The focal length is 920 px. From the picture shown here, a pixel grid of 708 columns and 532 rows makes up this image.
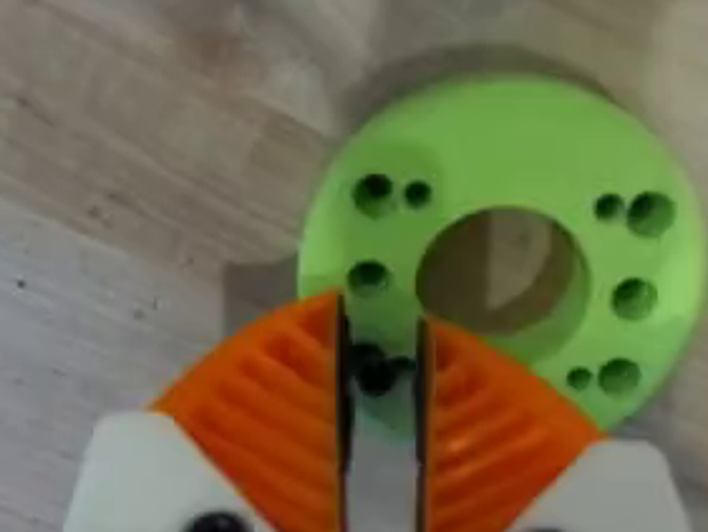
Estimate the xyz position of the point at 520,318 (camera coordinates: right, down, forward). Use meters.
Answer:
(0.039, 0.013, 0.217)

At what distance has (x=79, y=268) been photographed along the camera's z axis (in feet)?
0.721

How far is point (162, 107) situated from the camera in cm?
20.8

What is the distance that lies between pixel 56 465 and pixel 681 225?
163 millimetres

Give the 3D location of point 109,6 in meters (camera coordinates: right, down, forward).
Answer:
(-0.052, -0.056, 0.202)

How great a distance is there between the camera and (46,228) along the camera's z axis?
0.712 ft

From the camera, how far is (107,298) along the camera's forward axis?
222 millimetres

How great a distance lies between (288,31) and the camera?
0.664 ft

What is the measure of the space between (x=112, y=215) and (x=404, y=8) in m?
0.081

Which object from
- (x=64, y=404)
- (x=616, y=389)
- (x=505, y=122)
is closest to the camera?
(x=505, y=122)

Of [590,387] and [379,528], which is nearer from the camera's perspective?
[590,387]

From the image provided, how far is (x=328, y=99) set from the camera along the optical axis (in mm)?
207

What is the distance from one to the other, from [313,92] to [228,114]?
0.020m

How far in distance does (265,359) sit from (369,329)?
35 mm

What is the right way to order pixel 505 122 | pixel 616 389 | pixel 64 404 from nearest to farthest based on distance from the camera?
pixel 505 122, pixel 616 389, pixel 64 404

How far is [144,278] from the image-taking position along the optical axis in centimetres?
22.1

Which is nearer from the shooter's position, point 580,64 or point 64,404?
point 580,64

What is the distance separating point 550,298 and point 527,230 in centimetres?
1.7

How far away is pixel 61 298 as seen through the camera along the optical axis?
0.223 m

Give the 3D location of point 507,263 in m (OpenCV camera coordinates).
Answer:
(0.036, 0.000, 0.217)

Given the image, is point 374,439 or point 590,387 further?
point 374,439

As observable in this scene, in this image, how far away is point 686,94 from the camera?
8.11 inches

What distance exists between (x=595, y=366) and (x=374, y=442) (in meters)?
0.059
